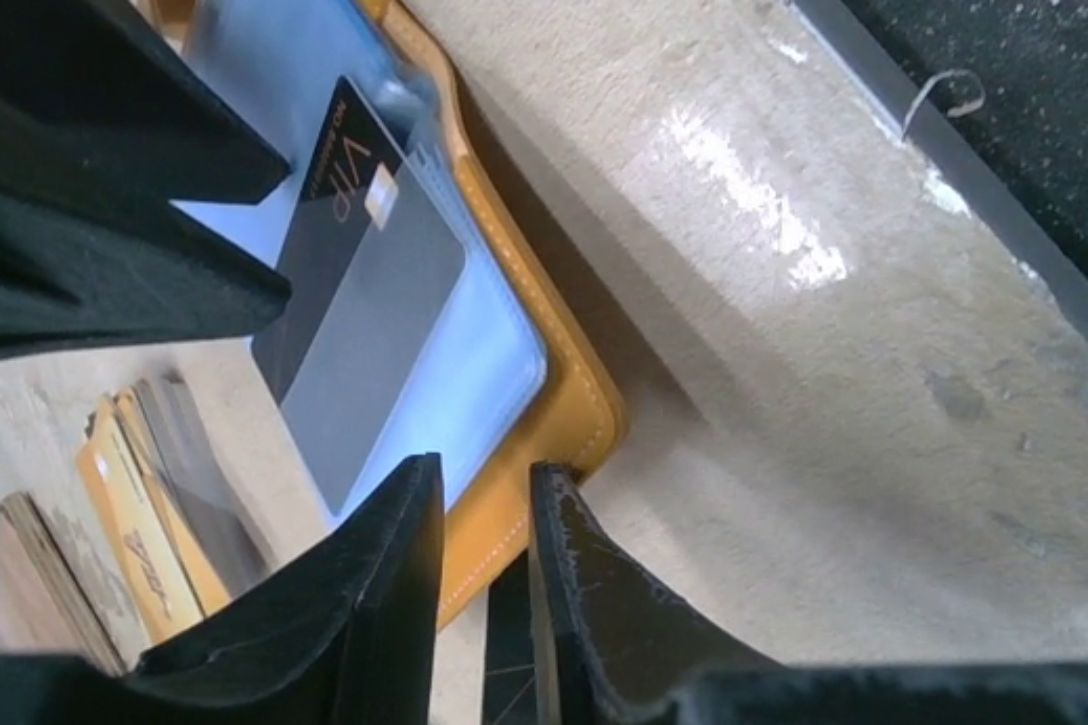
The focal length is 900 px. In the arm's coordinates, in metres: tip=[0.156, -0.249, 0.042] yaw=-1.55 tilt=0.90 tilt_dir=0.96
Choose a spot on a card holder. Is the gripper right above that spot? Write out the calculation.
Card holder: at (571, 428)
Where the gripper would land: (613, 418)
Offset right in the image ≈ 0.007 m, ignoring height (the point only appears left of the landing spot because of the viewpoint)
Offset up in the image ≈ 0.008 m
Image right, in the arm's axes = (cos(yaw), sin(yaw)) = (cos(-1.55), sin(-1.55)) = (0.021, -1.000)
Image up, in the arm's axes = (-sin(yaw), cos(yaw)) = (1.000, 0.021)
Move = offset right × image right + offset up × image up = 0.007 × (0.021, -1.000) + 0.008 × (1.000, 0.021) = (0.008, -0.007) m
Goal = tip + move = (0.156, -0.249) + (0.008, -0.007) = (0.164, -0.256) m
Distance to move = √(0.008² + (-0.007)²) = 0.011 m
Lined up (within 0.02 m)? 0.011 < 0.02, so yes
